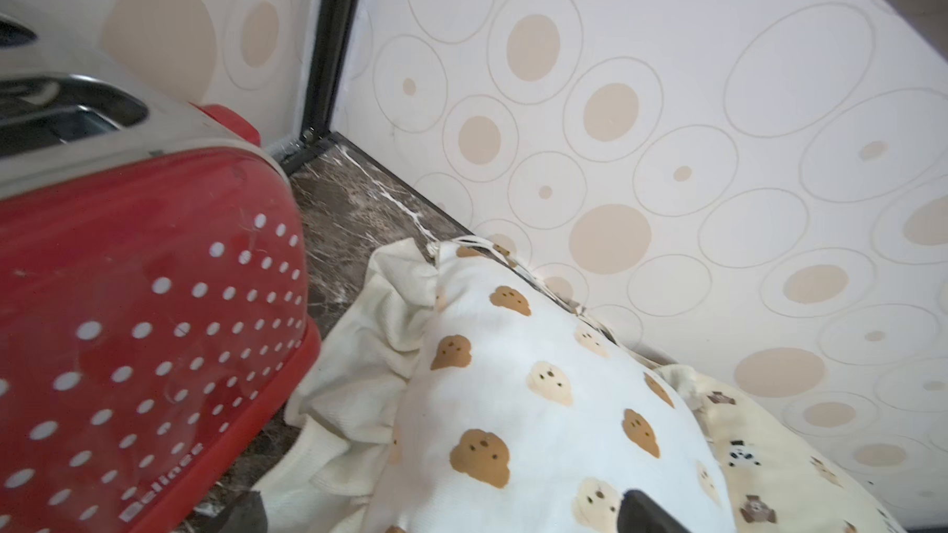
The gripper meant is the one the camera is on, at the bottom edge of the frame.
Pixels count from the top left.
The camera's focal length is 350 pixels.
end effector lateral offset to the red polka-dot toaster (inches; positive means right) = -4.3
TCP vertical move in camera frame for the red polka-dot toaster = up
